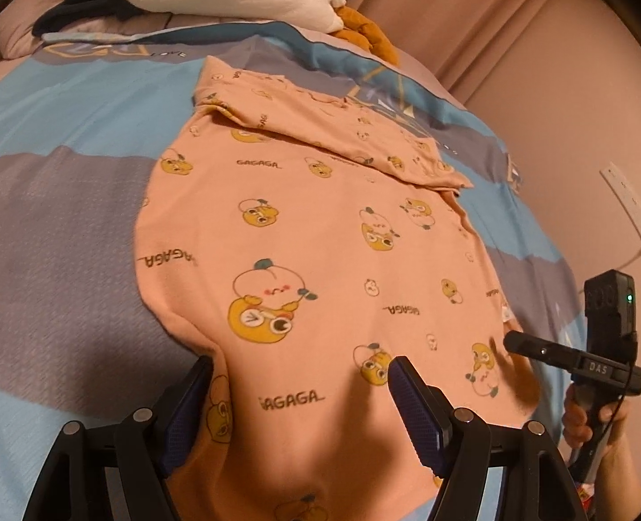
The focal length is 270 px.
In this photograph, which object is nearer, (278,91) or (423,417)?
(423,417)

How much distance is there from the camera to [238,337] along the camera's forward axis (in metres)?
0.116

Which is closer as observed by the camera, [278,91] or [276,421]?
[276,421]

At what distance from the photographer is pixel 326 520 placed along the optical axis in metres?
0.079

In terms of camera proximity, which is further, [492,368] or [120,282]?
[492,368]

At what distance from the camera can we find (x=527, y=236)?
0.465 m

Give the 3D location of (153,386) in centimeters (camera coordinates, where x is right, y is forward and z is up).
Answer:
(-6.8, 8.8, -5.0)

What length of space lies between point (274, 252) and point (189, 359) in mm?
75

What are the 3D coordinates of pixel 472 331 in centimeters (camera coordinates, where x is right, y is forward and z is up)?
(12.9, 19.9, -5.6)

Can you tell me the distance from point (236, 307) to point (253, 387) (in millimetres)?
38

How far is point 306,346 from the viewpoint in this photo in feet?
0.423

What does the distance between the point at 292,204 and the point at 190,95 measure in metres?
0.183

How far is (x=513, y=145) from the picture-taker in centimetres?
107.1

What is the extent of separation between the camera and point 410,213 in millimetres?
257

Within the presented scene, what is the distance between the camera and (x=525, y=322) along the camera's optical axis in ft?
0.875

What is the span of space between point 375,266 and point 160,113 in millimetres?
226

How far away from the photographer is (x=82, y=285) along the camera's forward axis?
0.305ft

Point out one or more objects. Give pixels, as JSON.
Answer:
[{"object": "bedspread", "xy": [62, 214]}, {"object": "pink wall", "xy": [551, 93]}]
